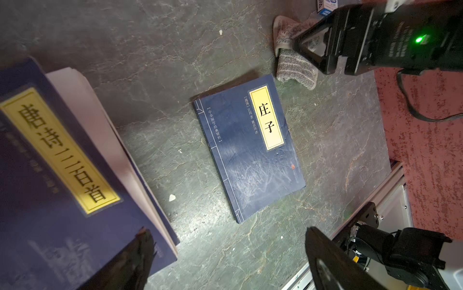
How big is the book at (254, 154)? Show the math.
Real size ~ 18.5 cm
Edge pixels: (232, 88), (271, 203)
Apparent size = sqrt((271 - 232)**2 + (203 - 88)**2) = 121 px
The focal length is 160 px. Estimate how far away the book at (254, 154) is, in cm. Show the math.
Distance from the camera = focal length * real size / apparent size = 160 * 18.5 / 121 = 24.5 cm
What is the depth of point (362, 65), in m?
0.199
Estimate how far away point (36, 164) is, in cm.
12.0
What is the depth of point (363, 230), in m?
0.370
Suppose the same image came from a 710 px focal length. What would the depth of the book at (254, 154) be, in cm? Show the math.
Distance from the camera = focal length * real size / apparent size = 710 * 18.5 / 121 = 108.6 cm
